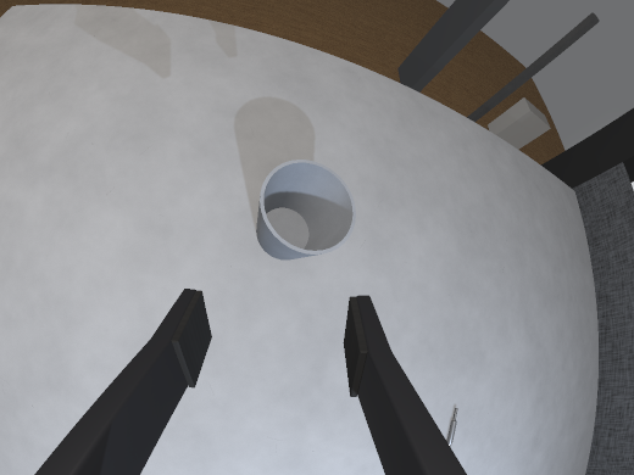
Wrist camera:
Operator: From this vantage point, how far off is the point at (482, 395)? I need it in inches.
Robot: 13.4 inches
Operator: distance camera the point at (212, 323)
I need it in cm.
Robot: 25.0 centimeters
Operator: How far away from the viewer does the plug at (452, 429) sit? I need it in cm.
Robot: 30.0 centimeters
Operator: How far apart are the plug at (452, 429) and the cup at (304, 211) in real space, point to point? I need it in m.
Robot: 0.328 meters
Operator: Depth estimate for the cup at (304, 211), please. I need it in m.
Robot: 0.302 meters
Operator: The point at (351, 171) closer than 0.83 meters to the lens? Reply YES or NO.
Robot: YES
